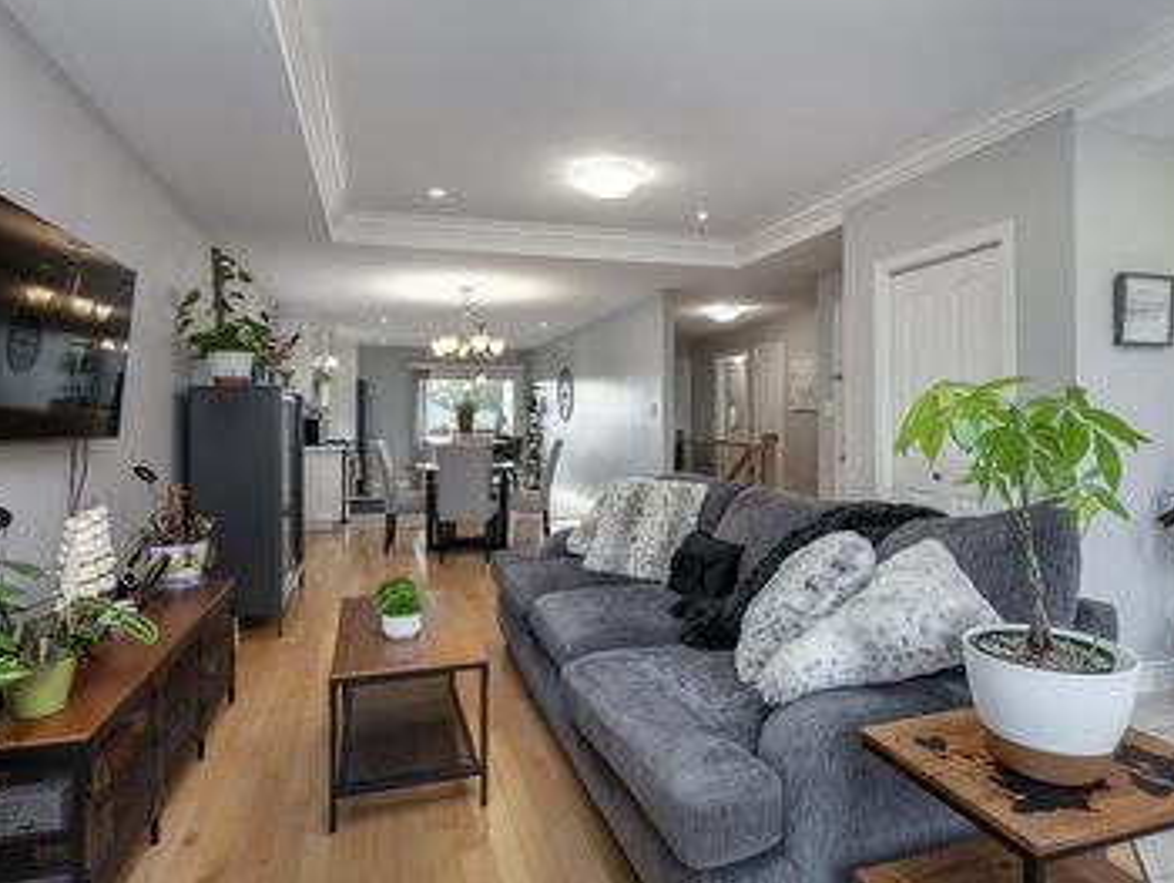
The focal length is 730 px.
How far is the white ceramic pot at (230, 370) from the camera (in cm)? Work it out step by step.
Edge pixels: (206, 363), (254, 363)
Actual size ~ 27.2 cm
Size in pixels = 254 - 206 = 48 px
Depth = focal length * actual size / size in pixels = 730 * 27.2 / 48 = 413.7 cm
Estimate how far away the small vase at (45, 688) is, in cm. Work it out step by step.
Edge pixels: (6, 701), (75, 678)
Actual size ~ 16.7 cm
Size in pixels = sqrt((75 - 6)**2 + (701 - 678)**2) = 73 px
Depth = focal length * actual size / size in pixels = 730 * 16.7 / 73 = 167.0 cm
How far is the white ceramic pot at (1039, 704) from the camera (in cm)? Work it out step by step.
Edge pixels: (965, 674), (1139, 674)
Actual size ~ 29.1 cm
Size in pixels = 1139 - 965 = 174 px
Depth = focal length * actual size / size in pixels = 730 * 29.1 / 174 = 122.1 cm
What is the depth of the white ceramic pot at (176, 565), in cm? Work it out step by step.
Edge pixels: (150, 562), (207, 562)
Actual size ~ 23.5 cm
Size in pixels = 207 - 150 = 57 px
Depth = focal length * actual size / size in pixels = 730 * 23.5 / 57 = 301.0 cm
